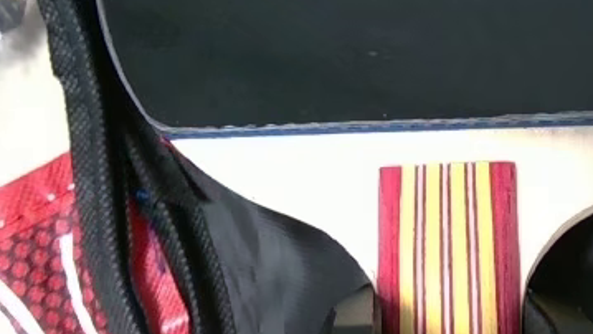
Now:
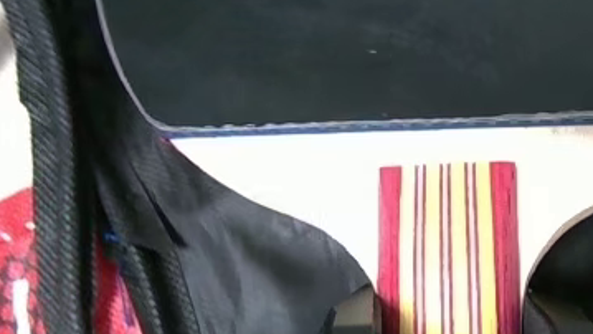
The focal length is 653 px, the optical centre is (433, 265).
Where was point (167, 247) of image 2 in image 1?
[192, 203]
